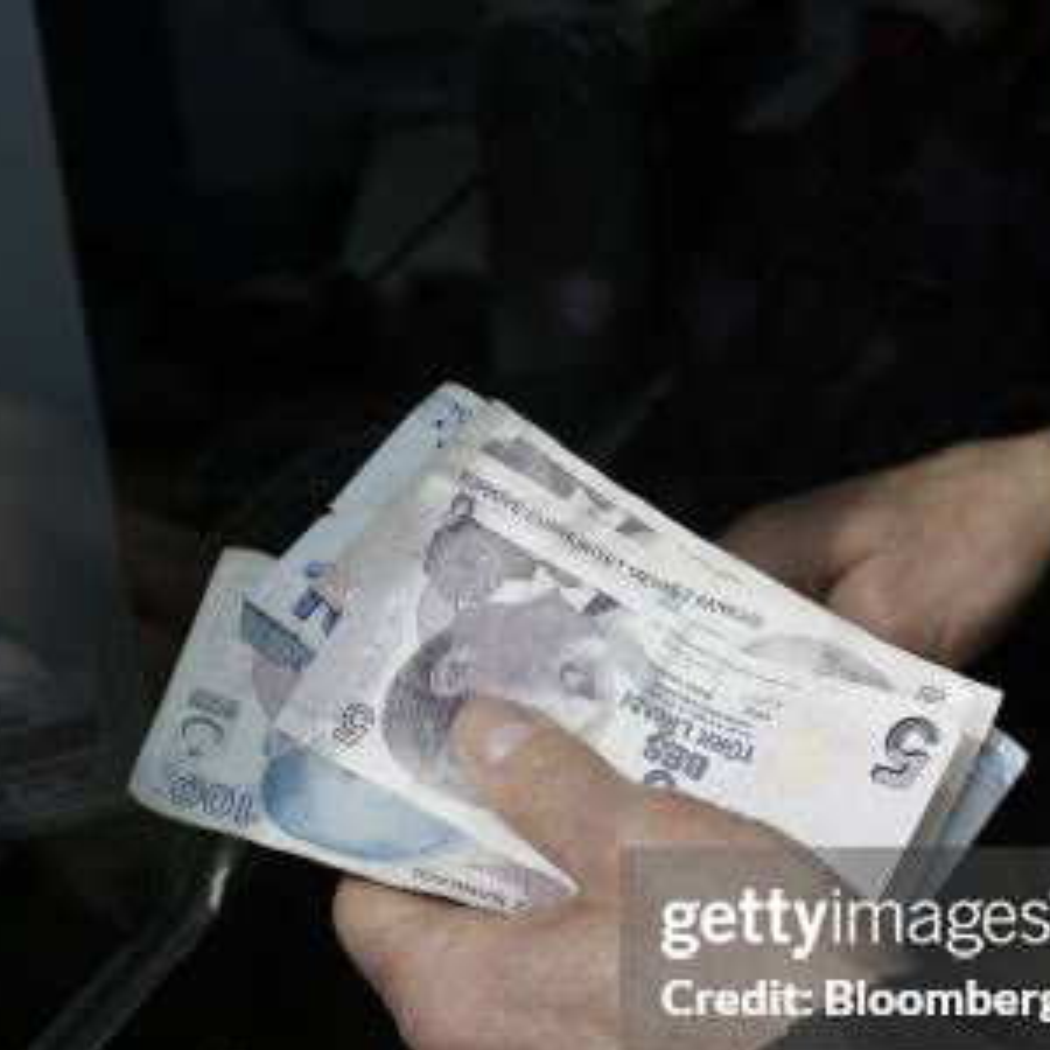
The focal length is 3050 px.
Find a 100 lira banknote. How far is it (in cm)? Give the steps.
Pixel: (295, 782)
Edges: (169, 680), (519, 911)
Span in pixels = √((519 − 169)² + (911 − 680)²) = 419 px
Real span ≈ 9.0 cm
Depth = focal length × real span ÷ span in pixels = 3050 × 9.0 ÷ 419 = 65.5 cm
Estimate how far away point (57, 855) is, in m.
0.673
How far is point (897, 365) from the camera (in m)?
0.929
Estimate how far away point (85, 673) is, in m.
0.648
